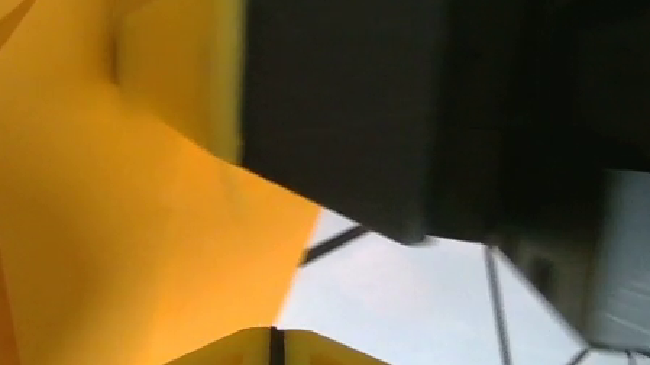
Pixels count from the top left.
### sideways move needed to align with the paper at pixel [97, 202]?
Left: 38 millimetres.

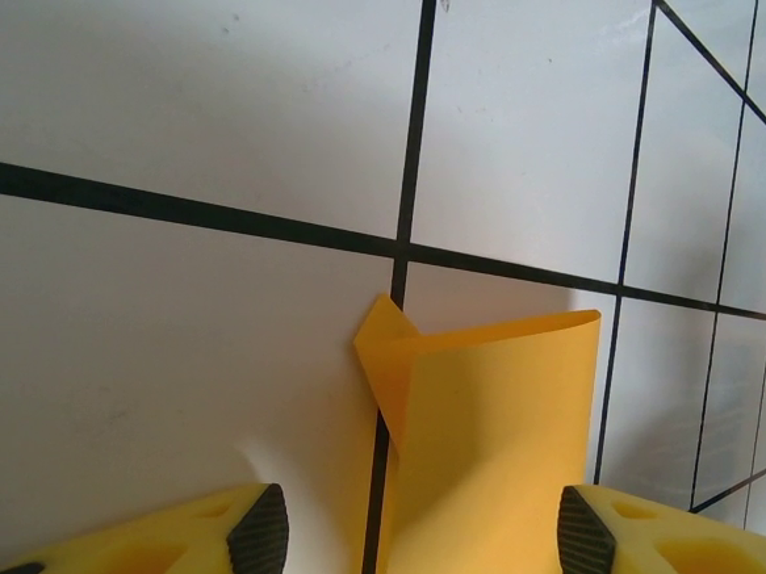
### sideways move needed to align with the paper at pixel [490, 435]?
Right: 14 millimetres.

